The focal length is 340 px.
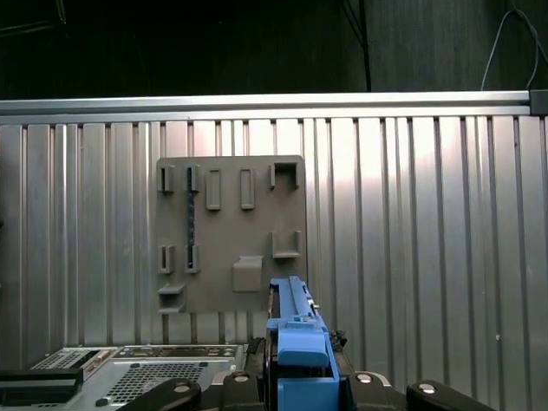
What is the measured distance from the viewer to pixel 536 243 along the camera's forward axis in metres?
0.49

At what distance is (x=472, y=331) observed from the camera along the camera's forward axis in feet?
1.58

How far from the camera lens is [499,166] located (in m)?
0.49

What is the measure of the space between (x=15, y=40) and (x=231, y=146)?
1.14 meters

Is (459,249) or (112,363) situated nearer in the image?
(112,363)

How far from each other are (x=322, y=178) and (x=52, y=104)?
0.40m

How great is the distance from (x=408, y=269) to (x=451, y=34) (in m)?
1.19

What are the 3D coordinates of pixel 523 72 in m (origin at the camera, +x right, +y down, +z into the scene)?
(0.944, -0.504, 1.288)

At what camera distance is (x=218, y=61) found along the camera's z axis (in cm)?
128.1

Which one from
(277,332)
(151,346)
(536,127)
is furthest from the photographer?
(536,127)

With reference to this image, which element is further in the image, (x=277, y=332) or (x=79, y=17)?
(x=79, y=17)

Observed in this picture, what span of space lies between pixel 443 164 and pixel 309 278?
0.829ft

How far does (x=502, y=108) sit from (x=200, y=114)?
43.7 cm

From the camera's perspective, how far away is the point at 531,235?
48.9 centimetres

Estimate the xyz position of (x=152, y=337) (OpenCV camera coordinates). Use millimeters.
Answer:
(-170, 184, 475)

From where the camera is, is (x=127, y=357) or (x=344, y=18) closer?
(x=127, y=357)

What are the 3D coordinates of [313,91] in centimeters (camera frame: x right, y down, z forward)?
(14.6, -42.2, 127.2)

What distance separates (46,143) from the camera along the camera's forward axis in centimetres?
48.3

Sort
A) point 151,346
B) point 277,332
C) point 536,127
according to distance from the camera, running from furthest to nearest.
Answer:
1. point 536,127
2. point 151,346
3. point 277,332

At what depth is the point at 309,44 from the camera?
4.202 ft

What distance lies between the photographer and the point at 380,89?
4.171 feet

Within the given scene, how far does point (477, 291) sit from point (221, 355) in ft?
1.20

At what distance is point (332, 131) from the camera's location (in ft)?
1.61
